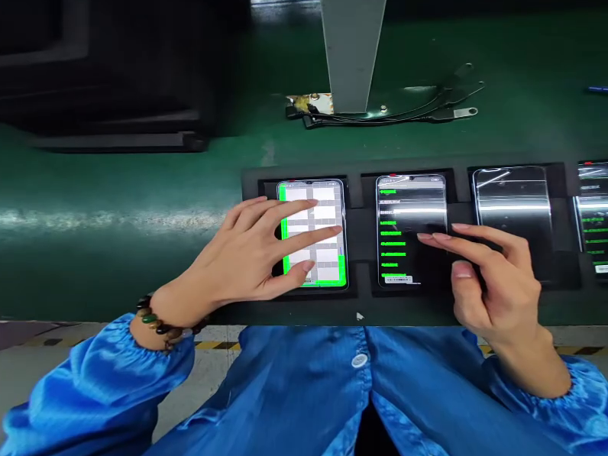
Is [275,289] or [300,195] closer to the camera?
[275,289]

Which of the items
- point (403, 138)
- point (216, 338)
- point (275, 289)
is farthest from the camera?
point (216, 338)

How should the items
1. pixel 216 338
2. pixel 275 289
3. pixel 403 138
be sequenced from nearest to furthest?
1. pixel 275 289
2. pixel 403 138
3. pixel 216 338

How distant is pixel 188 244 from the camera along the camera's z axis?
0.336 metres

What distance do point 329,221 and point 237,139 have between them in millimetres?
186

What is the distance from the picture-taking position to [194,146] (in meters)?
0.307

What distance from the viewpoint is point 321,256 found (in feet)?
0.917

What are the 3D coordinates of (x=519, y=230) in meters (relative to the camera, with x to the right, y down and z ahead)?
(0.243, 0.004, 0.242)

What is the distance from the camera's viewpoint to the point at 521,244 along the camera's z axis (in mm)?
184

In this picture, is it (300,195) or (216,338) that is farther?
(216,338)

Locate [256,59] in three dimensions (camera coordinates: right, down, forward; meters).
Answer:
(-0.060, -0.285, 0.289)

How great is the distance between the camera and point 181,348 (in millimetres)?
282

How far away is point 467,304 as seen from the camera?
0.185 m

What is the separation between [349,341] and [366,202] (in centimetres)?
23.7

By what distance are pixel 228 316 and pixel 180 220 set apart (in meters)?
0.171

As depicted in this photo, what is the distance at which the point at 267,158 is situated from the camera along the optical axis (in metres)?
0.304

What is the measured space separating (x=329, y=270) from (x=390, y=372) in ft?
0.487

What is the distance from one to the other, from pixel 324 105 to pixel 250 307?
34.0 cm

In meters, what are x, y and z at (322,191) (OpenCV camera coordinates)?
(0.022, -0.058, 0.271)

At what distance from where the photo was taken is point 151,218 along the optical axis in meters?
0.342

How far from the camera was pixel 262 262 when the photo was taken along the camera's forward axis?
236mm

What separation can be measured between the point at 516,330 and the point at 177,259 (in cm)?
38.1
